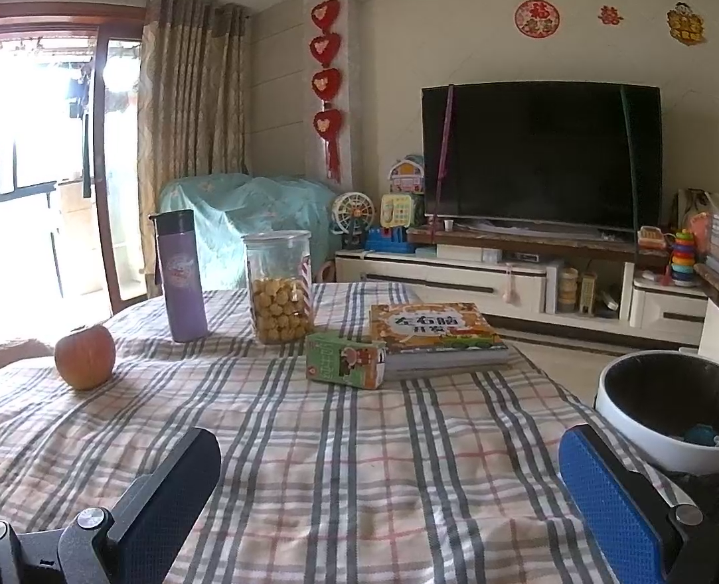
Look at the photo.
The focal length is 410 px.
farther from camera: the spot at pixel 595,24 or the spot at pixel 371,465? Answer in a sentence.
=> Of the spot at pixel 595,24 and the spot at pixel 371,465, the more remote from the camera is the spot at pixel 595,24.
The spot at pixel 174,113 is further than the spot at pixel 496,262 by how much? Roughly is fine. Answer in a sentence.
=> Compared with the spot at pixel 496,262, the spot at pixel 174,113 is farther from the lens by 0.5 m.
Is the spot at pixel 460,111 nearer to the point the photo was taken from than the spot at pixel 644,437? Yes or no?
=> No.
distance camera the spot at pixel 652,341
Roughly is fine. Answer in a sentence.
=> Along the camera's viewing axis, the spot at pixel 652,341 is 1.4 m out.
Tell me the distance between the spot at pixel 644,437 and the spot at pixel 460,111. Roughly is fine. Answer in a sentence.
=> The estimated distance from the spot at pixel 460,111 to the spot at pixel 644,437 is 1.9 m.
Based on this photo, what's the distance between the spot at pixel 595,24 and the spot at pixel 371,465? Roughly is fine. Answer in a sentence.
=> The straight-line distance between the spot at pixel 595,24 and the spot at pixel 371,465 is 2.3 m.
